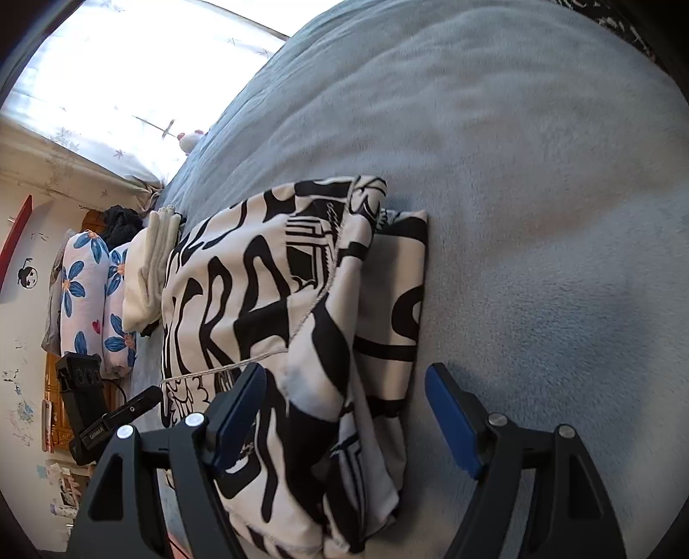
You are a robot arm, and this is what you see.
Looking at this photo, would you say the spot at pixel [249, 210] is nearer to the camera than the spot at pixel [202, 141]? Answer in JSON.
=> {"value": true}
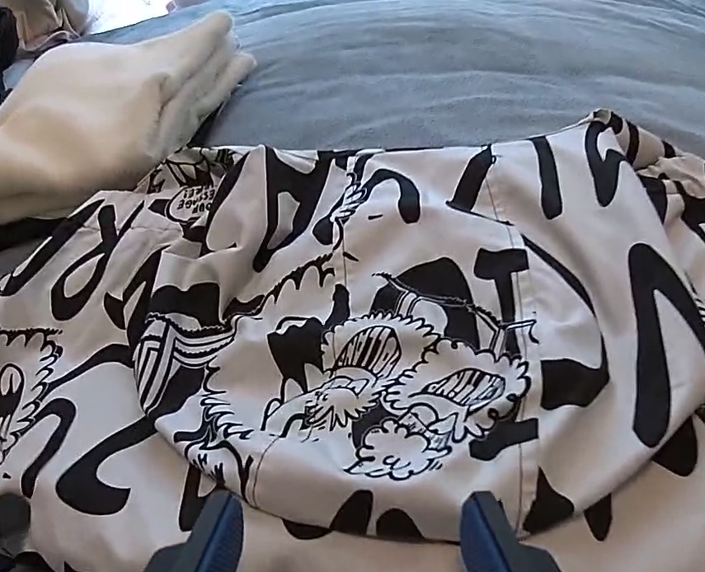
Looking at this photo, would you say the spot at pixel [101, 84] is nearer to the camera than the spot at pixel [376, 210]? Answer in JSON.
=> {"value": false}
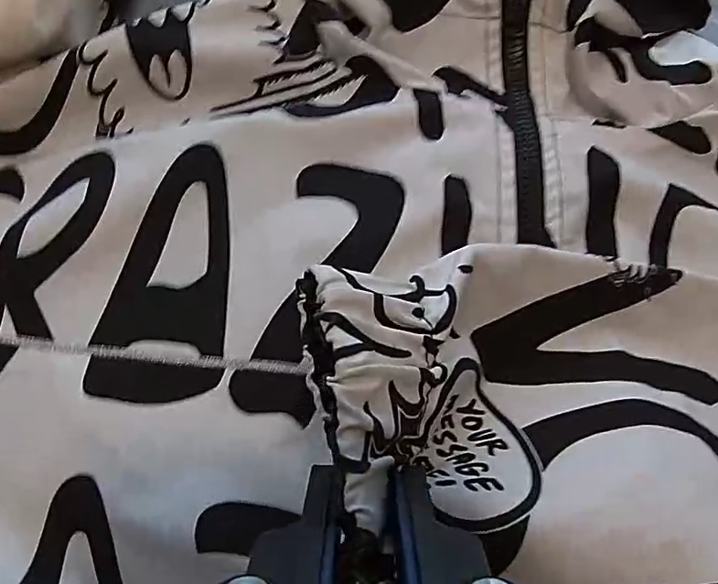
Looking at this photo, would you say the spot at pixel [419, 194] is nearer to the camera than the spot at pixel [251, 578]? Answer in JSON.
=> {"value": false}
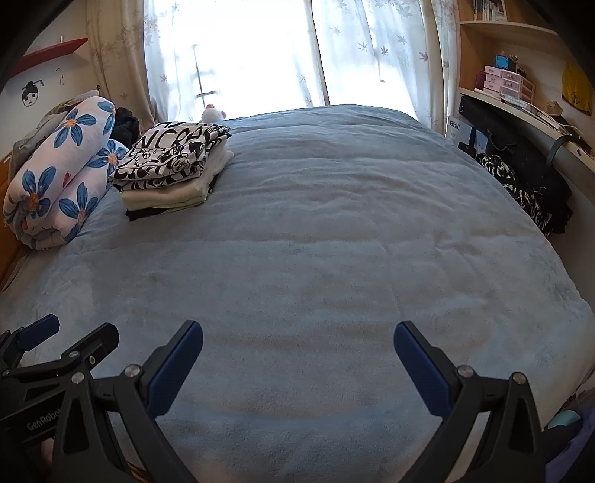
Looking at this photo, would you say the spot at pixel [261, 129] is nearer to the camera than the spot at pixel [469, 180]? Answer in JSON.
=> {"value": false}
